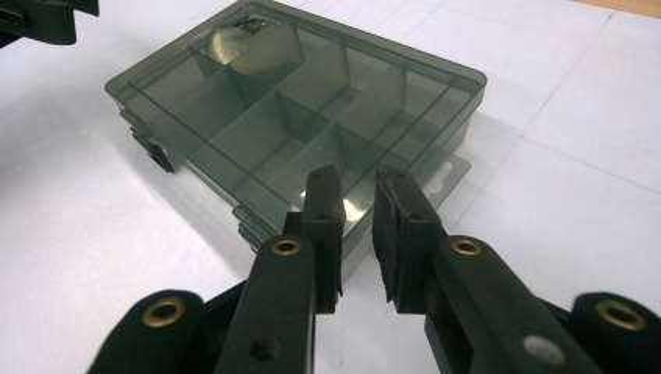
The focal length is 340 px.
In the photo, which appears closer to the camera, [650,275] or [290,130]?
[650,275]

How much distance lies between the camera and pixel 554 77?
22.7cm

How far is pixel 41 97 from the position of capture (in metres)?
0.32

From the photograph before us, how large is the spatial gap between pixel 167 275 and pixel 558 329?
0.19m

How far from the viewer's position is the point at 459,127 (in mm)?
173

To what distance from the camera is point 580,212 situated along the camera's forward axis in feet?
0.56

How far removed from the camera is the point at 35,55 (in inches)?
14.34

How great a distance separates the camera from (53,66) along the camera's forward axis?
13.58 inches

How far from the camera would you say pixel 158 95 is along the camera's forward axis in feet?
0.69

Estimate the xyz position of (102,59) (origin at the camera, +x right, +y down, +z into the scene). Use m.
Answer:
(-0.228, -0.127, 0.336)

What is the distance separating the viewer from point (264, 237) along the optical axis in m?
0.15

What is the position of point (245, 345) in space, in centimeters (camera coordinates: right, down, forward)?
(-1.2, 2.3, 4.8)

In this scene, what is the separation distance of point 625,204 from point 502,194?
0.189 ft

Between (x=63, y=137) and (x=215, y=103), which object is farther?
(x=63, y=137)

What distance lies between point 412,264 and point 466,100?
0.399 feet

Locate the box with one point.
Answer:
(296, 94)

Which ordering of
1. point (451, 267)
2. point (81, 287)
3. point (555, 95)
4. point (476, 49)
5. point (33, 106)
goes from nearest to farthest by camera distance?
1. point (451, 267)
2. point (81, 287)
3. point (555, 95)
4. point (476, 49)
5. point (33, 106)

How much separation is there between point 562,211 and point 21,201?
1.147 ft
